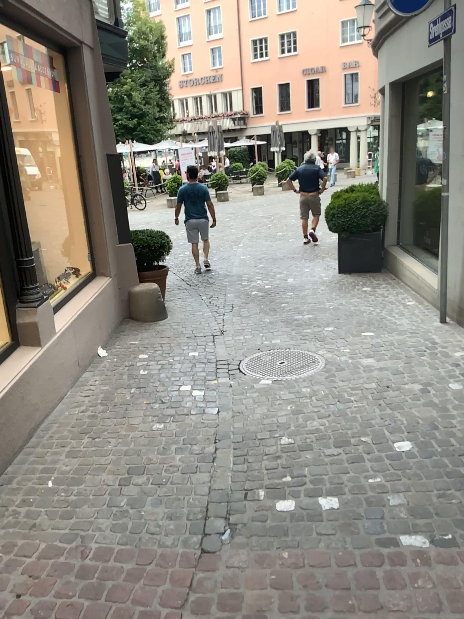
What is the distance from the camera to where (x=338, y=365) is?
14.0 ft

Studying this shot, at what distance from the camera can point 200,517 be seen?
2.48 meters

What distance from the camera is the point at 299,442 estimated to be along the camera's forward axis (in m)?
3.09

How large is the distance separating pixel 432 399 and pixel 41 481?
2.50 meters

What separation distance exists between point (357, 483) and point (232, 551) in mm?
775

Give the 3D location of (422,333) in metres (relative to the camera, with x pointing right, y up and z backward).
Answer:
(1.79, -0.29, -4.78)

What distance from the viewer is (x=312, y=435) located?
316 centimetres

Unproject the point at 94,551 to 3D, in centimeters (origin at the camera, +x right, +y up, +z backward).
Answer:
(-60, -109, -226)

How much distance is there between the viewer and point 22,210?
141 inches

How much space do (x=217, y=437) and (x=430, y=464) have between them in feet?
4.11

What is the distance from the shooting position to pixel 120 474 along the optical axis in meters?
2.88

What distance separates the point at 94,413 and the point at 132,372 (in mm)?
787

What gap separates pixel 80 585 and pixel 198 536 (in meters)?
0.54

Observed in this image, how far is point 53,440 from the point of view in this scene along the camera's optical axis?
3232 mm

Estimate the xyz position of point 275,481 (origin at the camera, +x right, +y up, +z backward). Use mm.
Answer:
(238, -954, -2742)

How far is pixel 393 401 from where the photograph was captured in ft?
11.4

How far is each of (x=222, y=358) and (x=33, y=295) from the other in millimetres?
1723

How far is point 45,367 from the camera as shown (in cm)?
351
